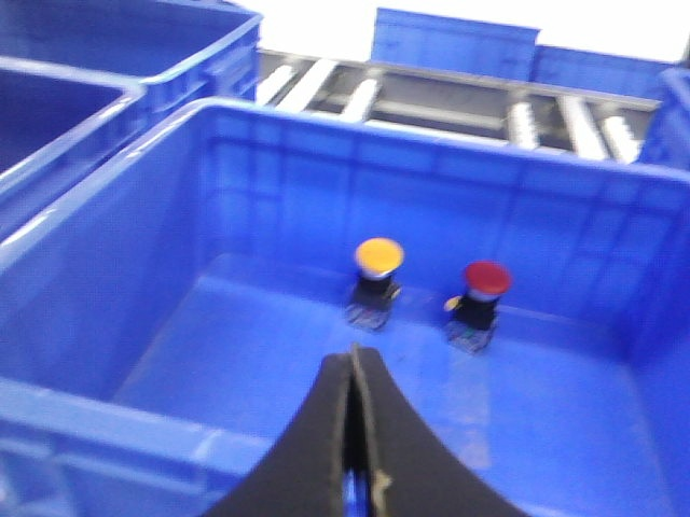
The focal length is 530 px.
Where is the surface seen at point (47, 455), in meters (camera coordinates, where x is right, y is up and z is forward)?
(-0.125, -0.086, 0.220)

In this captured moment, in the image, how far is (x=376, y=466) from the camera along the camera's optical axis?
0.072m

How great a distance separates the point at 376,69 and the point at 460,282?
0.611 metres

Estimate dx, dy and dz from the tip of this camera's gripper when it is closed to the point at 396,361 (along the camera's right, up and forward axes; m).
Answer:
(0.038, -0.062, 0.315)

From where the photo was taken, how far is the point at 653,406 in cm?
39.5

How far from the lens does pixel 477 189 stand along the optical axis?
43.1 centimetres

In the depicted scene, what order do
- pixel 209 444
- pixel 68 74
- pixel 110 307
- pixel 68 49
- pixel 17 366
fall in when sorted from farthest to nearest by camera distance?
pixel 68 49 > pixel 68 74 > pixel 110 307 > pixel 17 366 > pixel 209 444

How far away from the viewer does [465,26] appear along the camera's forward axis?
1124 millimetres

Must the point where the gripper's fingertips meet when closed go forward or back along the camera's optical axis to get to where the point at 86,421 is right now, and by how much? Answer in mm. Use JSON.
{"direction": "forward", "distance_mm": 88}

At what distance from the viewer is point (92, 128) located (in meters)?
0.377

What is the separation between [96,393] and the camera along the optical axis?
355 millimetres

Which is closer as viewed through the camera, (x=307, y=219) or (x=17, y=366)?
(x=17, y=366)

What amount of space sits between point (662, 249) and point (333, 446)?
0.427m

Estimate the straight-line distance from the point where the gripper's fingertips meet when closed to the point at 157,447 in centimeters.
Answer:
11.8

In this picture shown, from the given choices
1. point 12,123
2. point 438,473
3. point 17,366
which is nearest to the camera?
point 438,473

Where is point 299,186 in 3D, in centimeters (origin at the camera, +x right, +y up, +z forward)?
(-4.4, 5.3, 46.5)

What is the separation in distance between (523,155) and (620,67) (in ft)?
3.470

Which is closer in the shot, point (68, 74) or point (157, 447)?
point (157, 447)

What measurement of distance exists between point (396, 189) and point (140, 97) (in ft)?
0.750

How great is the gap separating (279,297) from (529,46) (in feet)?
2.974

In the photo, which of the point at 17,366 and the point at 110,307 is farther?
the point at 110,307

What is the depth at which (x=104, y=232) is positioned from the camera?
1.088 feet

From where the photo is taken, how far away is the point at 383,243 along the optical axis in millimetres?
433

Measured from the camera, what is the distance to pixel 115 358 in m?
0.373

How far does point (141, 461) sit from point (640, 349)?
0.388 metres

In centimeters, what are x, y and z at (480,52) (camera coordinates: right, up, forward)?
(28.1, 41.9, 114.1)

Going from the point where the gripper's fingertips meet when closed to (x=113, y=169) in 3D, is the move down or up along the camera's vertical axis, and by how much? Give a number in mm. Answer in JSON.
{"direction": "up", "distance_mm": 81}
